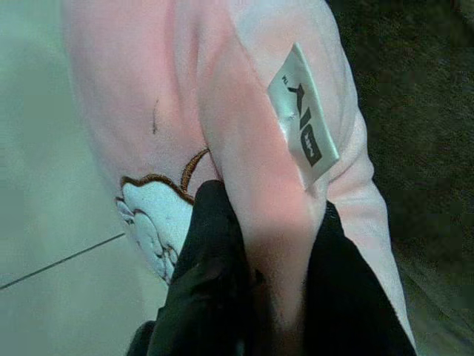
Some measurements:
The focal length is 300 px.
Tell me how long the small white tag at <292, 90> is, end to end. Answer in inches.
Roughly 1.0 inches at its longest.

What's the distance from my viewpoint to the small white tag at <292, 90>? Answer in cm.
Somewhere near 6.3 centimeters.

